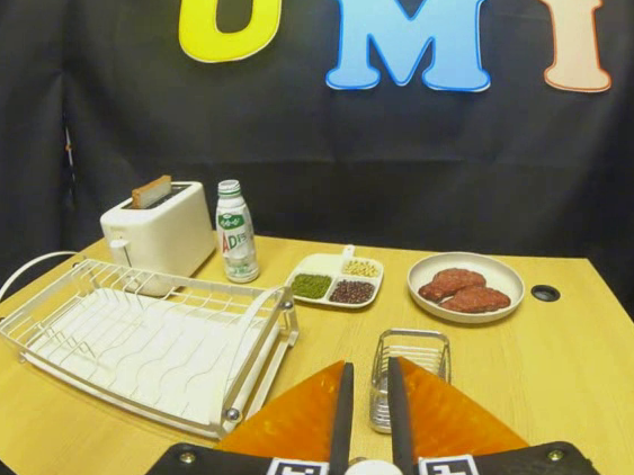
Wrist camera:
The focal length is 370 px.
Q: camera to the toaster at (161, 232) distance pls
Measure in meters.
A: 0.578
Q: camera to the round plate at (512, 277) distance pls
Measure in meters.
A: 0.576
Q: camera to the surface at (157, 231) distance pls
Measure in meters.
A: 0.564
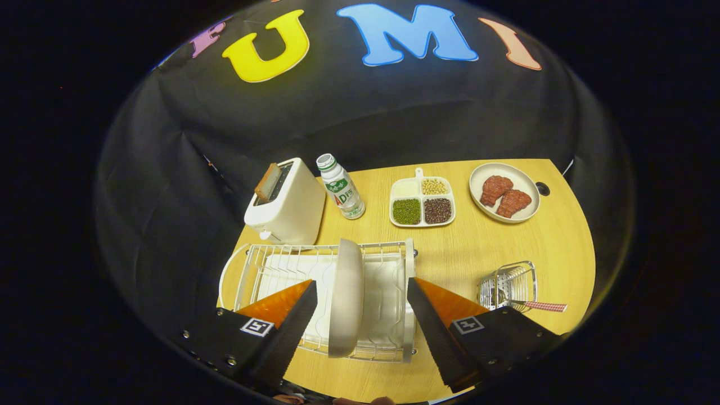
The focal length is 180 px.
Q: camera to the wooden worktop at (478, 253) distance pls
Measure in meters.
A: 0.325
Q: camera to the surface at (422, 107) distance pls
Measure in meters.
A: 0.442
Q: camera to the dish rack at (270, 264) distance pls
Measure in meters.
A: 0.432
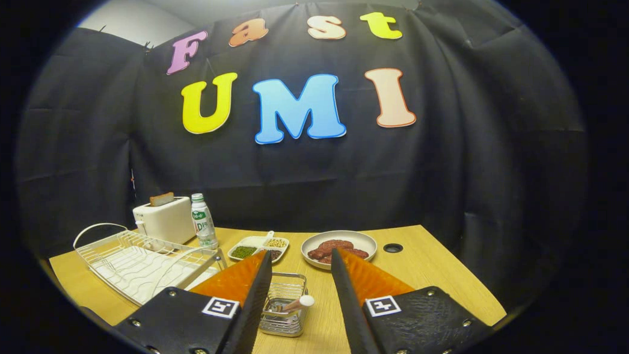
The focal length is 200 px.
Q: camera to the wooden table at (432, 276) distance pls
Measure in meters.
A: 0.317
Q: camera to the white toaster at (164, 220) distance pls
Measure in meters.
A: 0.444
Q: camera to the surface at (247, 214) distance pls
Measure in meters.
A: 0.754
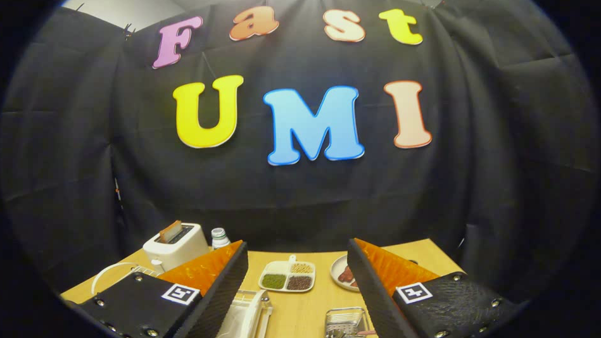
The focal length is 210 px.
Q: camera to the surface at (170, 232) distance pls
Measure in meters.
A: 0.495
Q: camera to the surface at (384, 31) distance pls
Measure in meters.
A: 0.660
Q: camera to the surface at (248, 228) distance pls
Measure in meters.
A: 0.760
